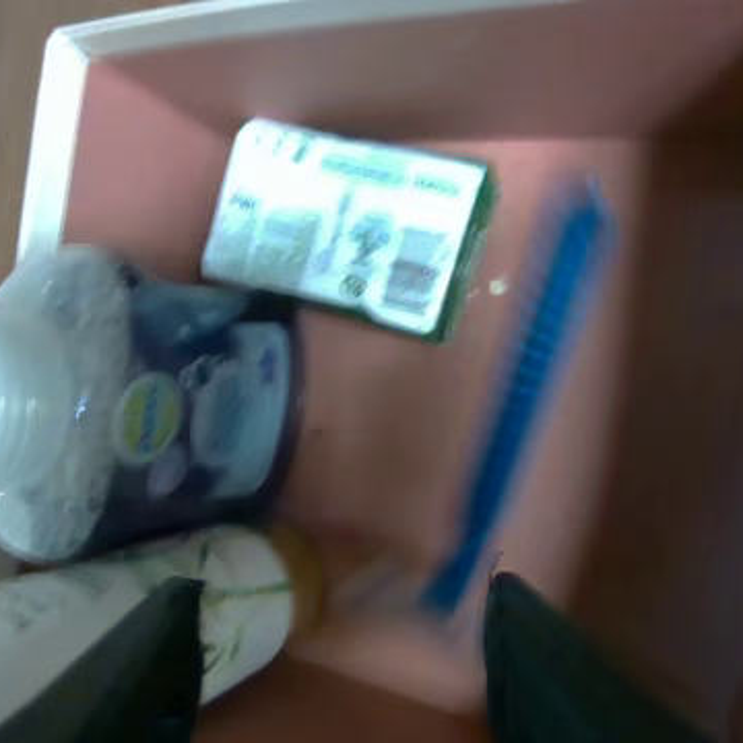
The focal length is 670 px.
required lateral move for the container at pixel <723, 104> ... right
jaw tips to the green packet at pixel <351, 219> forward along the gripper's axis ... 138 millimeters
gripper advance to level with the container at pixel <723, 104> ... 109 millimeters
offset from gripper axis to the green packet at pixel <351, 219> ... right: 8 millimeters / up: 23 millimeters
